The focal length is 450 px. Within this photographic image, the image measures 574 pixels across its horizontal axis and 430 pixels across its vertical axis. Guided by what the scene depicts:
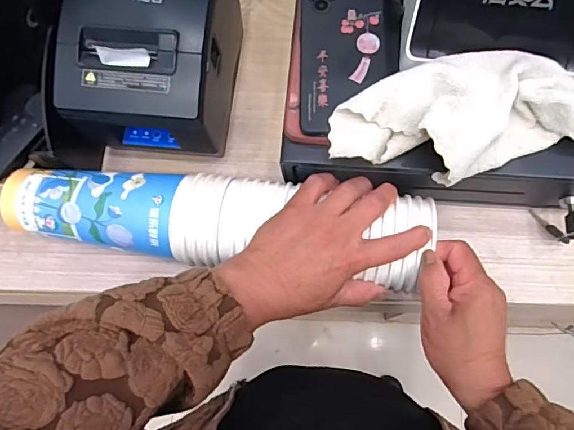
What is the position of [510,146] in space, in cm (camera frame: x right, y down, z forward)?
(18.8, -5.8, 36.0)

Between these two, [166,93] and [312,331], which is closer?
[166,93]

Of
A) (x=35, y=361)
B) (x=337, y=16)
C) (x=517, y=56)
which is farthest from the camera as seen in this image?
(x=337, y=16)

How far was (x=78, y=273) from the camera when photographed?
1.577 feet

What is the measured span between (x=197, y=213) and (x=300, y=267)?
0.11m

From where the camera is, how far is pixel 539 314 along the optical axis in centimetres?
121.5

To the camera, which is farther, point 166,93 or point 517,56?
point 166,93

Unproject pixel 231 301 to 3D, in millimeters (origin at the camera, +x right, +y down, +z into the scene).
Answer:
(-37, 61, 321)

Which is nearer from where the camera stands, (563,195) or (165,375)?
(165,375)

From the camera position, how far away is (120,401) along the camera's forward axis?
0.28 m

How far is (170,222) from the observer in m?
0.39

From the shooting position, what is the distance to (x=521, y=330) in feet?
4.08

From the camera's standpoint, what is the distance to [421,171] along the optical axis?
0.37m

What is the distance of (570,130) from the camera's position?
0.35 m

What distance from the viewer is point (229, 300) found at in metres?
0.32

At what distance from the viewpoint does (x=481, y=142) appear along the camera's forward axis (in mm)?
327

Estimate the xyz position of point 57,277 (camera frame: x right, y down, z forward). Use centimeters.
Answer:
(-22.9, 6.2, 48.0)

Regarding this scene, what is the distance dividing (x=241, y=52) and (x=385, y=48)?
205 mm

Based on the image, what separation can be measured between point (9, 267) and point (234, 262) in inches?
10.62

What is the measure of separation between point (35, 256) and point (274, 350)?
3.019 feet

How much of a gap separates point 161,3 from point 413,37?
0.710ft

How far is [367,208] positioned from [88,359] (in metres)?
0.21

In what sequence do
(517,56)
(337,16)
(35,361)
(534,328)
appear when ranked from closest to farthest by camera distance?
(35,361), (517,56), (337,16), (534,328)
